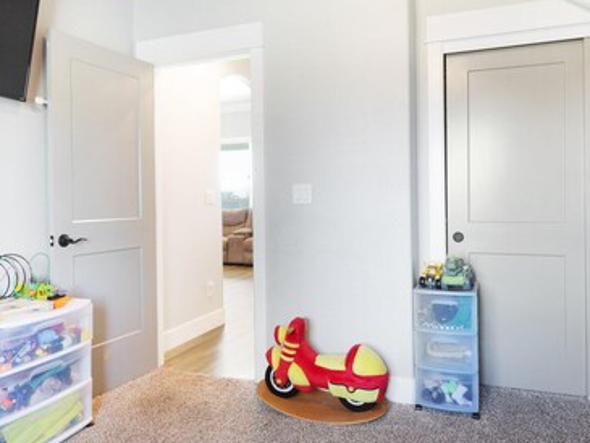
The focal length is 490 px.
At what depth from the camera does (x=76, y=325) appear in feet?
7.62

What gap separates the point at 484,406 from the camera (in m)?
2.57

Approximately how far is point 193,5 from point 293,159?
1.19 m

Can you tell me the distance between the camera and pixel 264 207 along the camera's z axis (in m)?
2.89

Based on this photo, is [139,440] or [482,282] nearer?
[139,440]

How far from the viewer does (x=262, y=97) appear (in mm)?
2861

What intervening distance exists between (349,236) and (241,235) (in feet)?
18.2

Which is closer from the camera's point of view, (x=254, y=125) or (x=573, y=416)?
(x=573, y=416)

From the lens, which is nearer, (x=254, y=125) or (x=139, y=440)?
(x=139, y=440)

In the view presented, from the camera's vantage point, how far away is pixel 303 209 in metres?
2.80

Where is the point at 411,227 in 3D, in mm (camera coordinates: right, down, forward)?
(617, 27, 2582)

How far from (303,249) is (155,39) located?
1.66 metres

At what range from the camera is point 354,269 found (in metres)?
2.71

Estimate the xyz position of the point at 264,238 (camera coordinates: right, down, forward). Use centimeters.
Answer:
(-18, 10, 288)

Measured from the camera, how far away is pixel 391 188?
2.60m

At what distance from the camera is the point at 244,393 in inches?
110

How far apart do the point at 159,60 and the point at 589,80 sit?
2.49m

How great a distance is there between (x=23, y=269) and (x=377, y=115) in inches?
78.5

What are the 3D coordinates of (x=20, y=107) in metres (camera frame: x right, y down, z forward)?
(-1.39, -0.58, 2.46)

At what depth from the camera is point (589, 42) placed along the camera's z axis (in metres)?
2.48

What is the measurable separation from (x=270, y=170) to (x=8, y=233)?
1388 mm
